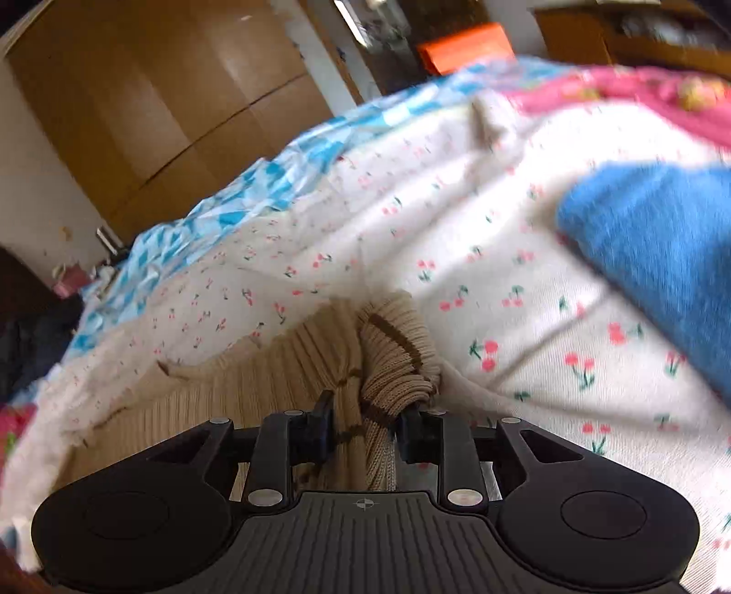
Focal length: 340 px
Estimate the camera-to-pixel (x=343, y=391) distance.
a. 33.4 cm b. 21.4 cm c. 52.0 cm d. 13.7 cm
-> d
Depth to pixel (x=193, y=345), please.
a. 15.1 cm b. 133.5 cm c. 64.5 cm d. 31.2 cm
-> d
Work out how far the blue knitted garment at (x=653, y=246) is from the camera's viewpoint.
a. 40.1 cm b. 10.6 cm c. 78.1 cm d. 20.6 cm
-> b
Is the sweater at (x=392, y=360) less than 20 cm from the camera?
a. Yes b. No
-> a
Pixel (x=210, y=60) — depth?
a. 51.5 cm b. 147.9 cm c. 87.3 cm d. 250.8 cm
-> b
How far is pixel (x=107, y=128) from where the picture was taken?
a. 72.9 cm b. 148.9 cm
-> b
